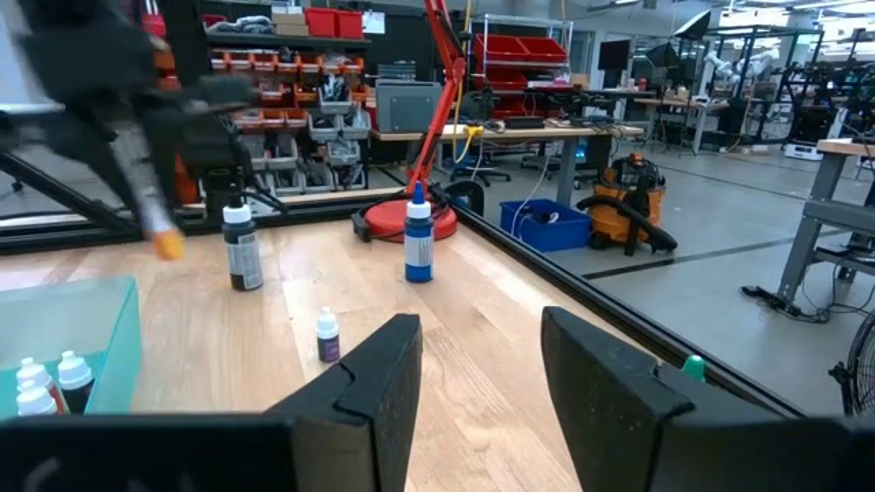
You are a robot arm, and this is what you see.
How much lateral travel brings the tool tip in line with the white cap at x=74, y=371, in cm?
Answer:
Left 26.7 centimetres
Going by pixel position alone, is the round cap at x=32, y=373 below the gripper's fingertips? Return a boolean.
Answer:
True
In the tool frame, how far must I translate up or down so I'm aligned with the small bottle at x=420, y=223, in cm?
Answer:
Down 9.8 centimetres
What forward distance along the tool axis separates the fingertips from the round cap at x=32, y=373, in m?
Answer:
About 0.095 metres
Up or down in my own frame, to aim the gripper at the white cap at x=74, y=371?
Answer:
Down
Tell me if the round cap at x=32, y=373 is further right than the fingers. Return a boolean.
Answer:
False
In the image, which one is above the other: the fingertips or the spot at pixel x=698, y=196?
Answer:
The spot at pixel x=698, y=196
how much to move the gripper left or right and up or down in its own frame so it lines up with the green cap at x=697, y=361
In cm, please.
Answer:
Right 10.8 centimetres, down 6.4 centimetres
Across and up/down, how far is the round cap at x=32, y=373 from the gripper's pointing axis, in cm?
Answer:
Left 22.4 centimetres, down 8.7 centimetres
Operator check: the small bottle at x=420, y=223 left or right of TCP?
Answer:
Left
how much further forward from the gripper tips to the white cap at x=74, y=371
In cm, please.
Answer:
About 16.1 centimetres
